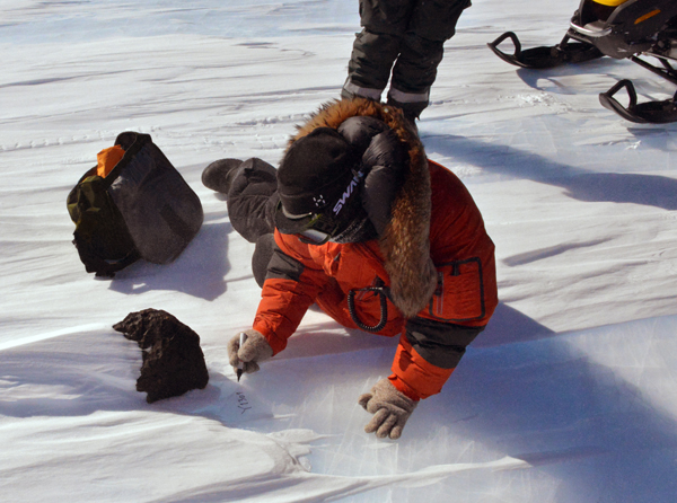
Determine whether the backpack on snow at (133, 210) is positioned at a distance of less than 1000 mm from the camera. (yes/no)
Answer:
no
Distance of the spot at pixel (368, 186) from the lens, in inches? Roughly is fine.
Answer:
62 in
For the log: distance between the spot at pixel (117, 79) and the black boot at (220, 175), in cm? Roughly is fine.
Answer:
132 cm
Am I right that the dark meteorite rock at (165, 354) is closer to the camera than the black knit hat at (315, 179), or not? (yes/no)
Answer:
no
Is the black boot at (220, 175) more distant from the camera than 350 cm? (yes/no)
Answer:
no
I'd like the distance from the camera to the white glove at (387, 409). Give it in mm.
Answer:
1846 mm
